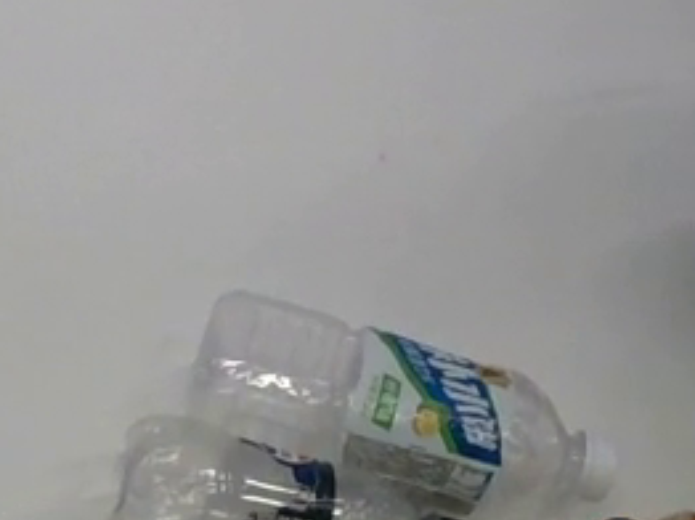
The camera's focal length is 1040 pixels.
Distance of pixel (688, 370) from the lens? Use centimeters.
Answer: 57.6 cm
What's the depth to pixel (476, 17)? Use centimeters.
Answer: 75.3 cm
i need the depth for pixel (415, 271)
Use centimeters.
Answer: 57.9 cm
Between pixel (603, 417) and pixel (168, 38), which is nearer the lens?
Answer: Pixel (603, 417)
